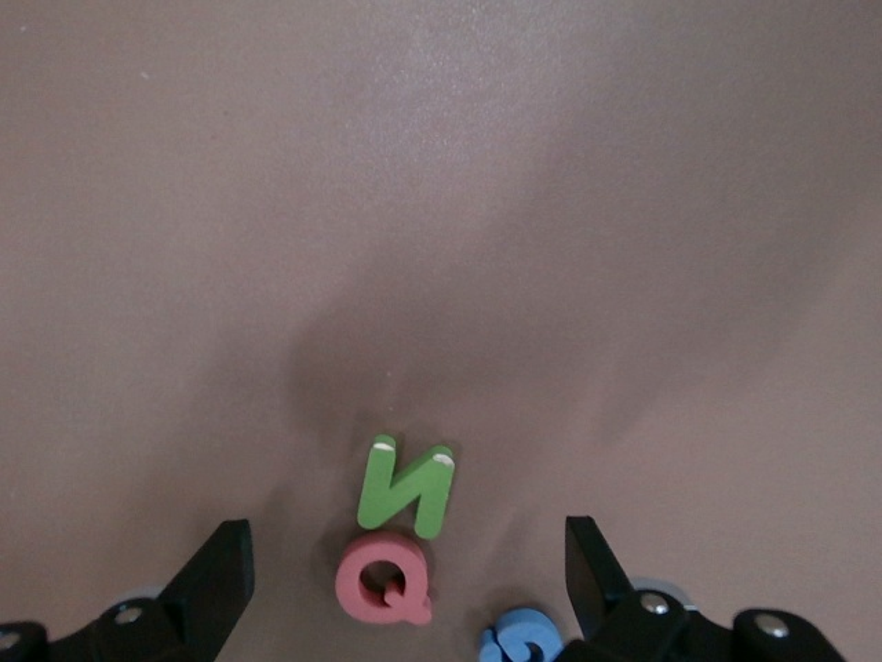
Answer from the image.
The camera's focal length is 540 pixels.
If we only count the gripper's forward direction, how far is the blue letter seen at (521, 640) from the fingertips, in cm?
Answer: 2.4 centimeters
In the gripper frame, what is the left/right and up/down move toward the blue letter seen at (521, 640), in cm?
Answer: 3.9 centimeters to the right, then 5.7 centimeters down
